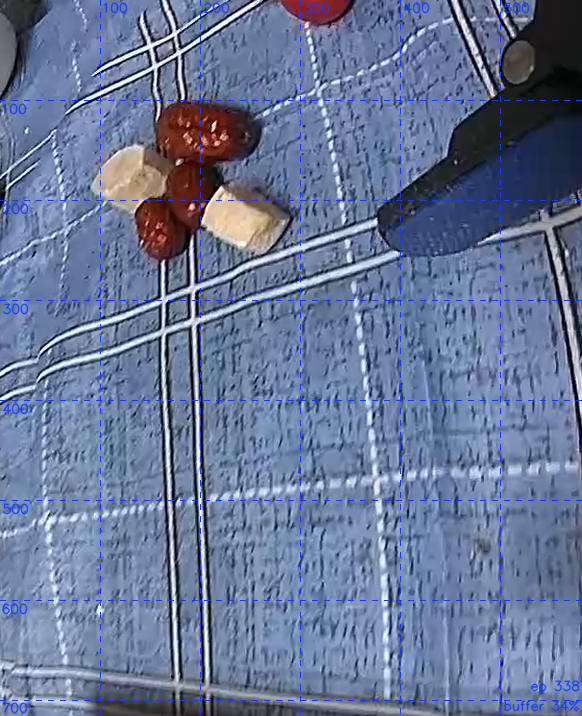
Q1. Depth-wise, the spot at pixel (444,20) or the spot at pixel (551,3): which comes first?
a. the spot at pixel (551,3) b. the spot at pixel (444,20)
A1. a.

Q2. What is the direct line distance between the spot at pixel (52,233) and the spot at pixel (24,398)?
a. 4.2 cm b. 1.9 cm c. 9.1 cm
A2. c.

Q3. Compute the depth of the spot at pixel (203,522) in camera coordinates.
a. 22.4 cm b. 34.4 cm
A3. a.

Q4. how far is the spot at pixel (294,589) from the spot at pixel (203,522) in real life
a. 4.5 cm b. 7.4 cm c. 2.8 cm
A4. a.

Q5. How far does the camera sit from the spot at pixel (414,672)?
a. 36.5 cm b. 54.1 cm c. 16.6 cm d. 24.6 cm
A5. c.

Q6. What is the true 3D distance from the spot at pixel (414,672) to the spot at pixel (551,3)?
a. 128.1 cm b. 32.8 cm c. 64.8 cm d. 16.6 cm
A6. d.

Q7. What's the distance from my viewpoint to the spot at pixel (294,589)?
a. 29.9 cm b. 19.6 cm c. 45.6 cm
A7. b.

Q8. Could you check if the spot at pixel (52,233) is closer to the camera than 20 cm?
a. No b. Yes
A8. a.

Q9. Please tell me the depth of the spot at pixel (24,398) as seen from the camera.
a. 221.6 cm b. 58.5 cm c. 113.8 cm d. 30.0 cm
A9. d.

